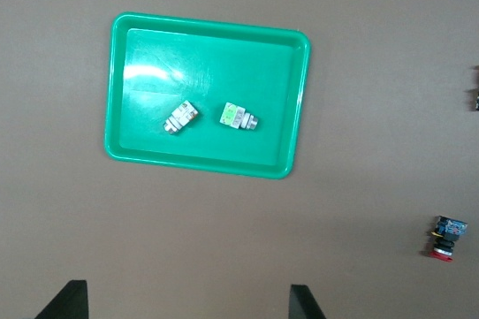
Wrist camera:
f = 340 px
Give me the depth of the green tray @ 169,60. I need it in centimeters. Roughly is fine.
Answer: 60
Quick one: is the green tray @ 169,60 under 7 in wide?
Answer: no
